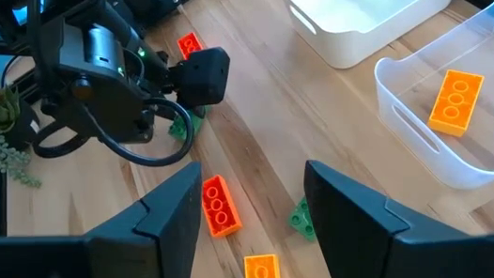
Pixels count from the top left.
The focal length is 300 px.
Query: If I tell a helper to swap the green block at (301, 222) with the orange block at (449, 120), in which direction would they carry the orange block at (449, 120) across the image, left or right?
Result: left
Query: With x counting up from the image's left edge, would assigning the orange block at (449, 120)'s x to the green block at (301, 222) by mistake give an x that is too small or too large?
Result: too large
